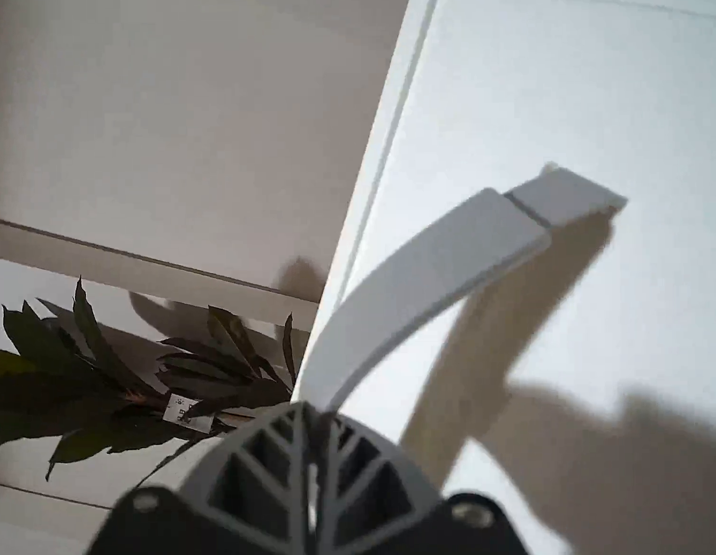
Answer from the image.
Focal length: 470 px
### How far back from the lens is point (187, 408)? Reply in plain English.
Point (187, 408) appears at a camera distance of 1.15 m.

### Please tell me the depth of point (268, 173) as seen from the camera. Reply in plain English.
Measured from the camera, point (268, 173) is 1.32 m away.

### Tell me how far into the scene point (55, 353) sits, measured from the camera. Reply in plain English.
Relative to the camera, point (55, 353) sits at a depth of 1.00 m.

